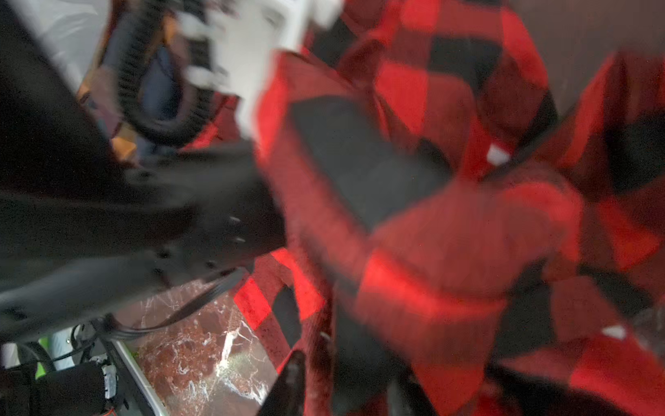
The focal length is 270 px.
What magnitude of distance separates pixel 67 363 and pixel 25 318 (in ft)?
1.428

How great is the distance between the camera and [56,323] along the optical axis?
105 millimetres

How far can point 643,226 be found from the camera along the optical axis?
113 mm

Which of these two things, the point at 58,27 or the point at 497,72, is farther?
the point at 58,27

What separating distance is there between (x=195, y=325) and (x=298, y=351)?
26.7 cm

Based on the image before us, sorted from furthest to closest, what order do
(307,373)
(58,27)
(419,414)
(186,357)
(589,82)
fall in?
1. (58,27)
2. (186,357)
3. (589,82)
4. (307,373)
5. (419,414)

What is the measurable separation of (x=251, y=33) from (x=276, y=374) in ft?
0.803

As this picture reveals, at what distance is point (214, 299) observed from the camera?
0.292 meters

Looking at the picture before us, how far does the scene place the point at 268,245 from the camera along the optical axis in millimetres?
132

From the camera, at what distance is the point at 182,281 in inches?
4.76

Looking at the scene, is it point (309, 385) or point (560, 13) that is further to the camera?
point (560, 13)

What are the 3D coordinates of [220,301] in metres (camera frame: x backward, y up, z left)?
(-0.291, -0.091, 0.115)

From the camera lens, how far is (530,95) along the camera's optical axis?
14.2cm

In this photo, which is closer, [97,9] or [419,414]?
[419,414]

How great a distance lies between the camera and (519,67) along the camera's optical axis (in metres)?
0.136

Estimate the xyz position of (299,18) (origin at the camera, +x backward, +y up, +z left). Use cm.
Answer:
(-11.4, 7.4, 1.4)

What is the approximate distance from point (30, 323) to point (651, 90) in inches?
10.47

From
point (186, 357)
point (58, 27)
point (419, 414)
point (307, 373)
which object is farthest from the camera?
point (58, 27)

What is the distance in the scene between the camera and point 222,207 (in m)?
0.117

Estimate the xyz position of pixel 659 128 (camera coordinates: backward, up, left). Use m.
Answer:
(-0.115, 0.033, -0.144)

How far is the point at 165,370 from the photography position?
328 millimetres

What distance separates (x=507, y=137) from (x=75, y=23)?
2.099ft

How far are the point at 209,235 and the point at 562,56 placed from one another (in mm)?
218
